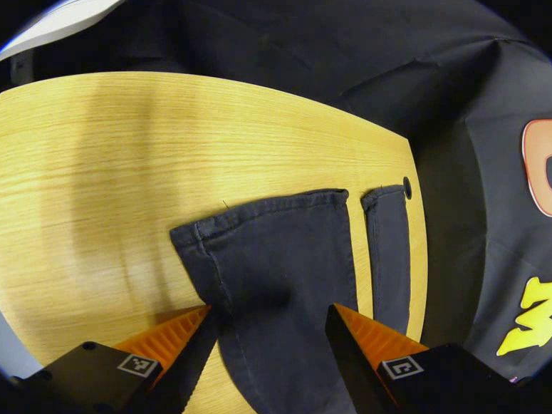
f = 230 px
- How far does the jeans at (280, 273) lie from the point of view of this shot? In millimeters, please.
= 166
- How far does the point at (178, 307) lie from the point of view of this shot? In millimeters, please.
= 118
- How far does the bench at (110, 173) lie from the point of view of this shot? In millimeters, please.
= 104
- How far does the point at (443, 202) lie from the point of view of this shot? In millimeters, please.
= 474
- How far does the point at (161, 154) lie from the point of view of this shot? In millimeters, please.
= 126
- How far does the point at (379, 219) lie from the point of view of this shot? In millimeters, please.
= 280
